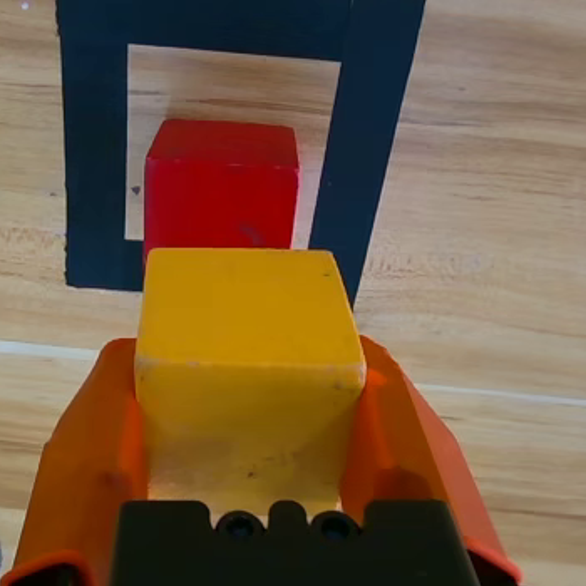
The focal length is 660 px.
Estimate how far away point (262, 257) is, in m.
0.14
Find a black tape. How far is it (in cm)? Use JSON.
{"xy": [114, 5], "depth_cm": 18.5}
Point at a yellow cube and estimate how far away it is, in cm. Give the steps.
Pixel: (248, 359)
Opposite edges: (135, 379), (361, 383)
Apparent size = sqrt((361 - 135)^2 + (383 - 379)^2) = 226 px
Real size: about 4.1 cm
Distance from the camera = focal length * real size / apparent size = 660 * 4.1 / 226 = 12.0 cm
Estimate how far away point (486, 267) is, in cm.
22.1
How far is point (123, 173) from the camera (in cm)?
21.1
